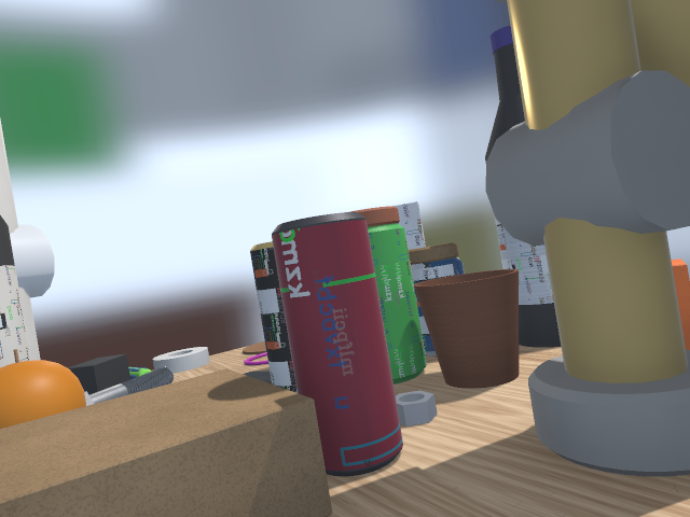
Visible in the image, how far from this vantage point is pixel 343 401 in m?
0.246

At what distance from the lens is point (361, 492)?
0.231 m

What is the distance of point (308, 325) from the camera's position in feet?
0.815

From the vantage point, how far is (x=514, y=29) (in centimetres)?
24.3

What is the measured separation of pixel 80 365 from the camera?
20.30 inches

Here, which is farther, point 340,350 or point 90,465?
point 340,350

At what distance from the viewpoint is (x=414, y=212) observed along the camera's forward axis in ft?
2.134

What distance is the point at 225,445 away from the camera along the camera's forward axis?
194mm

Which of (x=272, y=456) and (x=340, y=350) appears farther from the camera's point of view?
(x=340, y=350)

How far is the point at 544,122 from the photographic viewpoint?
0.757ft

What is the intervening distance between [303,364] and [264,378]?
232mm

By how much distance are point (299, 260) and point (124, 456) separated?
11.5 cm

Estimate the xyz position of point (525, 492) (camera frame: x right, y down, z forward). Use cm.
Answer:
(7.7, 9.9, 20.8)

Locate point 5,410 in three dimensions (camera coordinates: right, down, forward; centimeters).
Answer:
(-22.7, 10.2, 32.7)

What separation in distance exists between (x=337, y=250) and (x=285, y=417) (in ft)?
0.277

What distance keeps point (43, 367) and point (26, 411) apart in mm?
35

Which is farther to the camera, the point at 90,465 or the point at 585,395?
the point at 585,395
